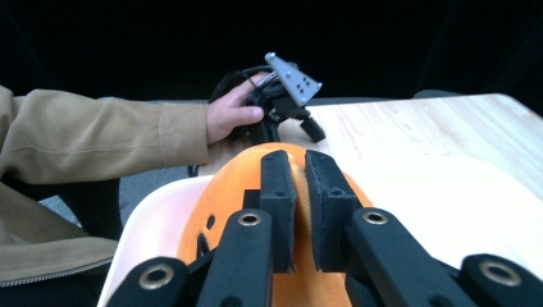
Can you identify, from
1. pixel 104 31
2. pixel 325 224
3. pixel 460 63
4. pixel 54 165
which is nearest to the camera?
pixel 325 224

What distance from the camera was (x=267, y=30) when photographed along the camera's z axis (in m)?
1.143

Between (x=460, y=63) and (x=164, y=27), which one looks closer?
(x=164, y=27)

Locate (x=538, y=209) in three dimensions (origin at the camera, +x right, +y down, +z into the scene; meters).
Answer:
(0.167, 0.035, 0.173)

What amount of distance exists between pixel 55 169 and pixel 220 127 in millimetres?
212

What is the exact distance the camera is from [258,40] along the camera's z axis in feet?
3.822

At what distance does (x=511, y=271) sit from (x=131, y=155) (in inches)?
15.20

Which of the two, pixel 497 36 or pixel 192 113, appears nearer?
pixel 192 113

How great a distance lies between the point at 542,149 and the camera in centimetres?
43.7

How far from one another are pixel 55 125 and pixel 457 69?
163.8cm

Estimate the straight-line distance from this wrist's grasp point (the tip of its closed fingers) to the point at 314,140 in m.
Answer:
0.337

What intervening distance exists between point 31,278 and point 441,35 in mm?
1540

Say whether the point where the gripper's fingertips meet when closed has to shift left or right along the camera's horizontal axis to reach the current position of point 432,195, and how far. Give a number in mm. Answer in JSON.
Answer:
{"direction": "right", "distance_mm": 124}

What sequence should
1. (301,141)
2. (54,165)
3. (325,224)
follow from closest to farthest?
(325,224) < (54,165) < (301,141)

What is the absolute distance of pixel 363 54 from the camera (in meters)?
1.267

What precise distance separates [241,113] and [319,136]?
0.147m

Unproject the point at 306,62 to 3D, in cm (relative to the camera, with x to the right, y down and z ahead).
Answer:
(16.2, -41.4, 126.1)

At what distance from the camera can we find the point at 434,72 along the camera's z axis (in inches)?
54.35

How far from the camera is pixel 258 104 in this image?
0.358 m

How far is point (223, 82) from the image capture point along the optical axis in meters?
0.390

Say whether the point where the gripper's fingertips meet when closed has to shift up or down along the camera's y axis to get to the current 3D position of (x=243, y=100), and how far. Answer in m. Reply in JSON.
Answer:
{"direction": "up", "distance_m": 0.077}

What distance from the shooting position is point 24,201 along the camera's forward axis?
0.350 meters

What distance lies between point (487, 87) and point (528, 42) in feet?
0.821

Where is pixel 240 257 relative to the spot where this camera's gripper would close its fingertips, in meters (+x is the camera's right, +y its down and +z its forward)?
(-0.015, 0.015, -0.056)

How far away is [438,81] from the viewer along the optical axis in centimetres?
142.0

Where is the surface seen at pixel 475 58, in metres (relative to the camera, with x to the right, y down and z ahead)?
(1.000, -0.465, 1.349)
